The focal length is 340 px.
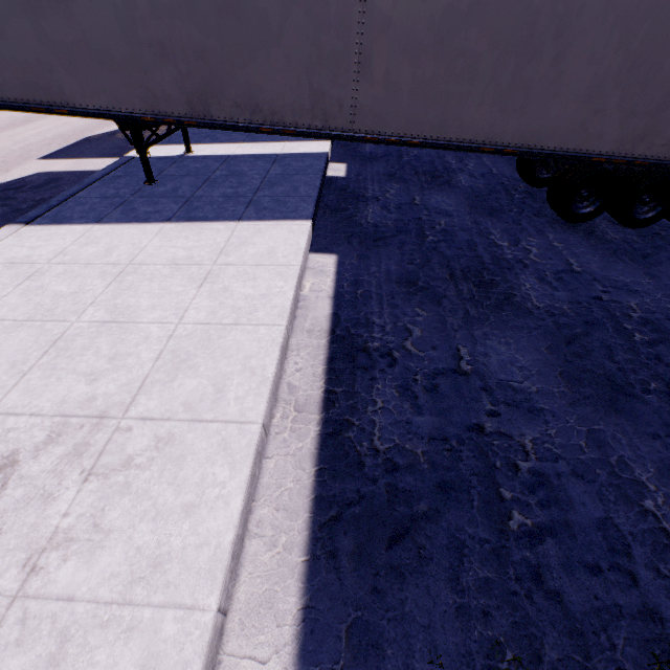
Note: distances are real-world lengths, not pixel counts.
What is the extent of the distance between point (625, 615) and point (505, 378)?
2.18 m

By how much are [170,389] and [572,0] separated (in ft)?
24.8

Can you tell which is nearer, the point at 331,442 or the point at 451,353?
the point at 331,442

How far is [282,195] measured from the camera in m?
6.55

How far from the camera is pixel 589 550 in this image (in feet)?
8.91

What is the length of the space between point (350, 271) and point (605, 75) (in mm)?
5208

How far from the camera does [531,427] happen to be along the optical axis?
11.5ft

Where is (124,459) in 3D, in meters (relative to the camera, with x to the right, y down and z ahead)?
(-1.68, 0.99, 2.66)

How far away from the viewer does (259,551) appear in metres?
2.62

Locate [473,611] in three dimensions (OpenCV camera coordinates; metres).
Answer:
(0.99, 1.98, 2.40)

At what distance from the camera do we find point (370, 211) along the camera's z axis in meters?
7.23

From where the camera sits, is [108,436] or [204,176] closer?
[108,436]

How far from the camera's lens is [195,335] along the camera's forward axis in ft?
12.1

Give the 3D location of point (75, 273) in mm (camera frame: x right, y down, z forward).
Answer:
(-3619, -856, 4680)

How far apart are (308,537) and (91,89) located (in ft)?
26.2

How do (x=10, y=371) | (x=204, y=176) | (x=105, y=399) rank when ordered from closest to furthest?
(x=105, y=399) < (x=10, y=371) < (x=204, y=176)

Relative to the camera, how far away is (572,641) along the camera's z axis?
2.31 m

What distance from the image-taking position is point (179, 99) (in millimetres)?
6000

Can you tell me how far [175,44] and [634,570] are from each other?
28.6 feet

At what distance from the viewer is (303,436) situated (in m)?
3.35

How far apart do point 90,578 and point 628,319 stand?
6688 millimetres

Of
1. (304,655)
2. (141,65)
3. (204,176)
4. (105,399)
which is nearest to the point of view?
(304,655)

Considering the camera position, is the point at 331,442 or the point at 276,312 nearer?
the point at 331,442
